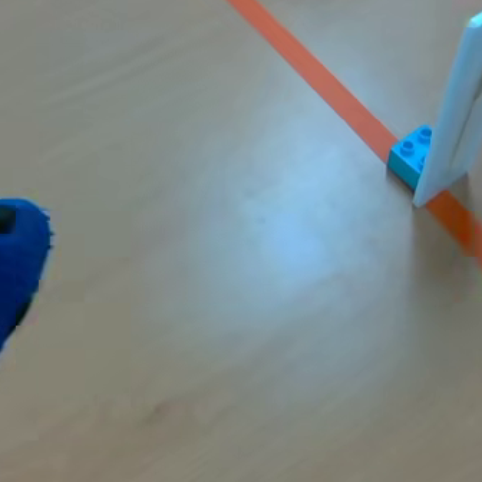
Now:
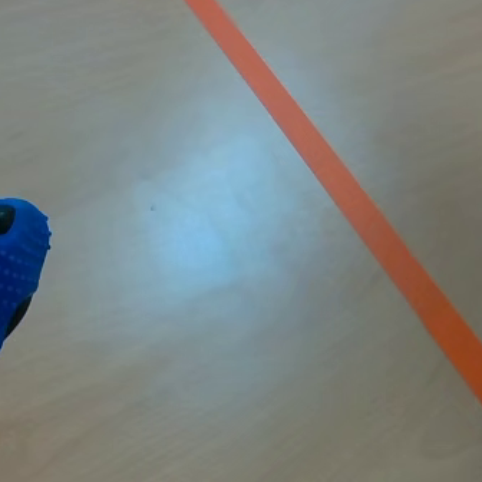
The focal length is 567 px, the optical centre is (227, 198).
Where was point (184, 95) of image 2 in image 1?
[273, 120]
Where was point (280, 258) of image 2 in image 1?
[372, 250]
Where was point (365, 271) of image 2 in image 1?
[447, 253]
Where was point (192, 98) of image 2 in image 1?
[280, 121]
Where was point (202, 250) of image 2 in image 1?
[305, 250]
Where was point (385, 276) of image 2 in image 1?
[466, 255]
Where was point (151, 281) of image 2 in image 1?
[266, 280]
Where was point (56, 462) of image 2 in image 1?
[212, 427]
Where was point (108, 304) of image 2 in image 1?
[234, 302]
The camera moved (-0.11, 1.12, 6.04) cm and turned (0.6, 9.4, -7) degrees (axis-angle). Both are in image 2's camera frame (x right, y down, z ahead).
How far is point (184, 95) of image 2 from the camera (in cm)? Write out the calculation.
Match in image 1: (273, 120)
Lens distortion: small
With the camera's turn undone = (273, 120) rotated by (-0.6, -9.4, 7) degrees = (189, 127)
Shift in y = 127 - 95 = 32 px
Pixels from centre = 127 - 198 = -71 px
Depth = (focal length × move down - pixels from centre × move ahead) / shift = (567 × 1.12 - (-71) × 6.04) / 32 = (635.04 - (-428.84)) / 32 = 1063.88 / 32 = 33.2 cm
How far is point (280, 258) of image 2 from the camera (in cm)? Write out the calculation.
Match in image 1: (372, 250)
Lens distortion: small
With the camera's turn undone = (372, 250) rotated by (-0.6, -9.4, 7) degrees = (269, 266)
Shift in x = 269 - 280 = -11 px
Pixels from centre = 269 - 227 = 42 px
Depth = (focal length × move right - pixels from centre × move ahead) / shift = (567 × (-0.11) - 42 × 6.04) / (-11) = (-62.37 - 253.68) / (-11) = -316.05 / (-11) = 28.7 cm
